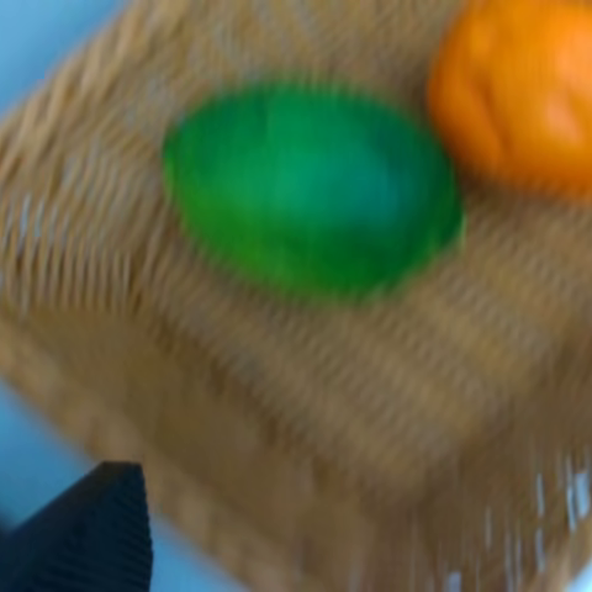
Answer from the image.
In the real world, the longest dimension of the green fruit at (311, 185) is about 0.087 meters.
The green fruit at (311, 185) measures 0.058 meters across.
Measured in 3D, the distance from the green fruit at (311, 185) to the orange at (564, 93) is 0.069 meters.
Looking through the camera, the green fruit at (311, 185) is about 0.201 meters away.
